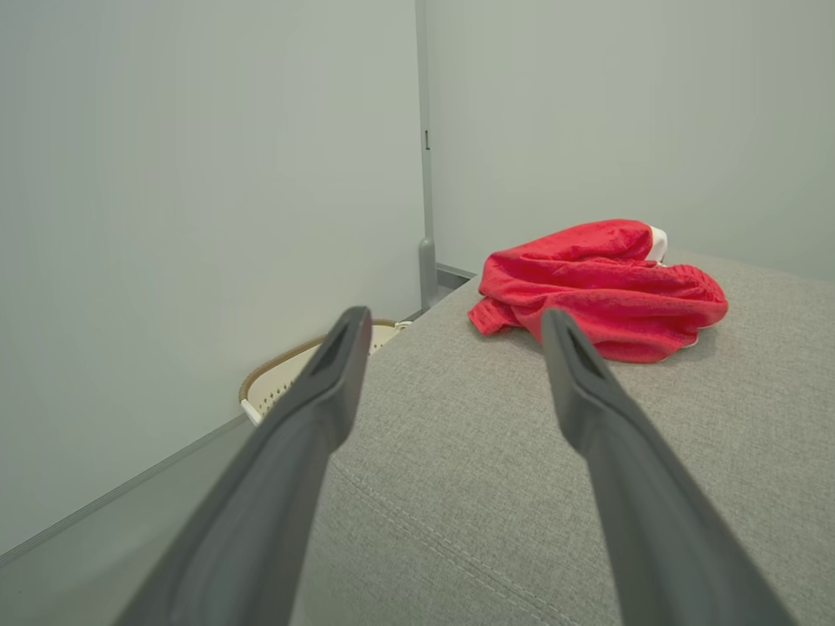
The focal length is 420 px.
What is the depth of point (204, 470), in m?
0.65
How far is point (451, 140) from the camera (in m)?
1.01
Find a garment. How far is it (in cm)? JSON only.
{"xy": [599, 288], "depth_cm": 33.7}
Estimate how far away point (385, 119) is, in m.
0.73
